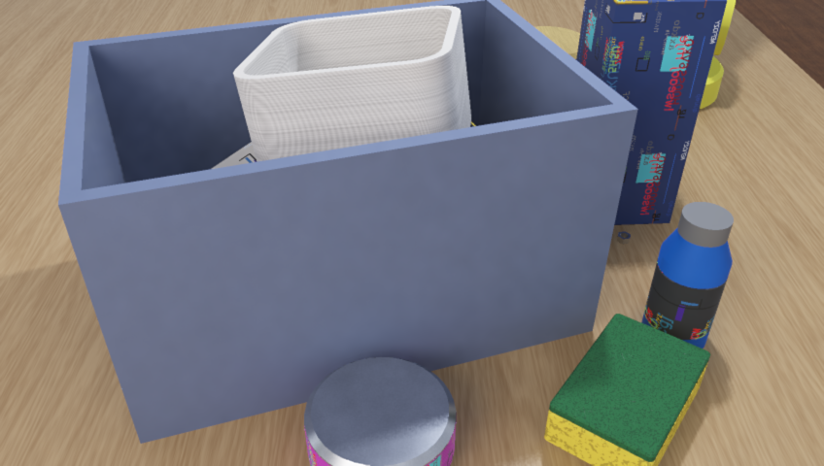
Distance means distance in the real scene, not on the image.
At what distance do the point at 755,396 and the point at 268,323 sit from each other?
0.305 meters

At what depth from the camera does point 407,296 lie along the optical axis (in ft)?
1.421

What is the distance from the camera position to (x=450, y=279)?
1.431 feet

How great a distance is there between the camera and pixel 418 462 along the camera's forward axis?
0.383m

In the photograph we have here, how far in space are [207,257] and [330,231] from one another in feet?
0.211

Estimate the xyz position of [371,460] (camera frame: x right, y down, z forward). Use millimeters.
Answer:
(-21, 118, 381)

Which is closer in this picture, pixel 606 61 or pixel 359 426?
pixel 359 426

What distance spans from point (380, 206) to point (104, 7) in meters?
0.815

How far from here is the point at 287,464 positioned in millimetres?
421

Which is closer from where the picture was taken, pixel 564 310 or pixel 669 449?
pixel 669 449

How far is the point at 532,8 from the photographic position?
1.024 m

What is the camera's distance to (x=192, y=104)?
0.523m

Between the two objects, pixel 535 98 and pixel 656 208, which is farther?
pixel 656 208

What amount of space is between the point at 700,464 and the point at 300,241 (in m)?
0.260

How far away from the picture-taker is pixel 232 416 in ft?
1.456

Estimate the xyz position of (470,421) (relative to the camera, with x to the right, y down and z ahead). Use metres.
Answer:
(0.036, 0.115, 0.445)

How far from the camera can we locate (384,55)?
20.05 inches
